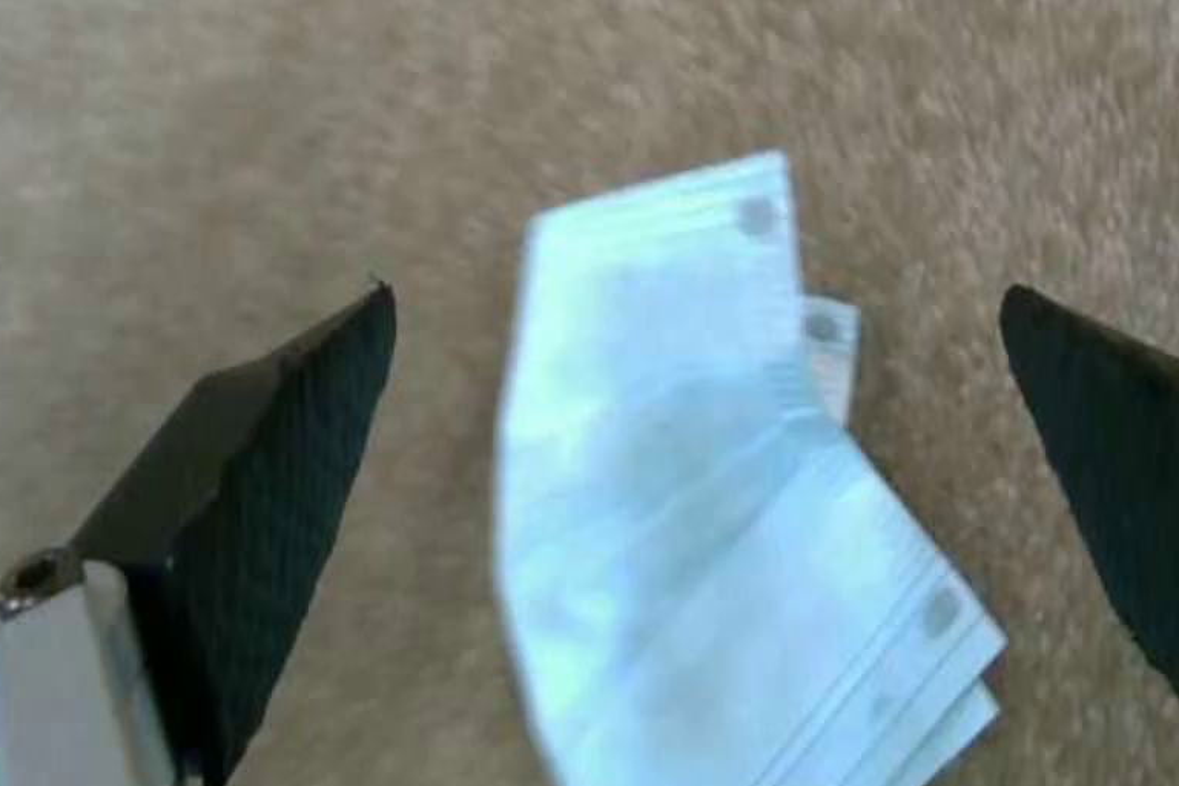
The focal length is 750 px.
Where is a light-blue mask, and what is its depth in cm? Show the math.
Pixel: (702, 504)
Opposite edges: (494, 572), (872, 464)
Size in the image = sqrt((872 - 494)^2 + (572 - 464)^2) = 393 px
Actual size: about 9.6 cm
Distance from the camera = focal length * actual size / size in the image = 750 * 9.6 / 393 = 18.3 cm
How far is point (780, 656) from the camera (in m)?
0.170
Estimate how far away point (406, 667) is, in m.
0.203
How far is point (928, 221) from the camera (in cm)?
20.6
